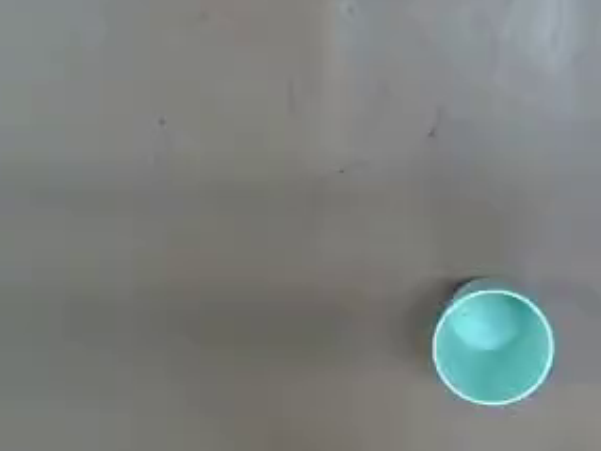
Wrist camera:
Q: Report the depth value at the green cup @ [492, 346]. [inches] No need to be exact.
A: 23 inches
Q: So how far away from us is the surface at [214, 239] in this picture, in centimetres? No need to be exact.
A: 62 centimetres
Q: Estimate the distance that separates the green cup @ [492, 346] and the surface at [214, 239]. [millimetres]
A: 218 millimetres
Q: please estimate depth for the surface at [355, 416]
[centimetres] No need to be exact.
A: 62 centimetres
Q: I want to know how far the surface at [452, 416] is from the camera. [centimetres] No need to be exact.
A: 61 centimetres
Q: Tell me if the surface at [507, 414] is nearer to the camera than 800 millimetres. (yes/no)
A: yes
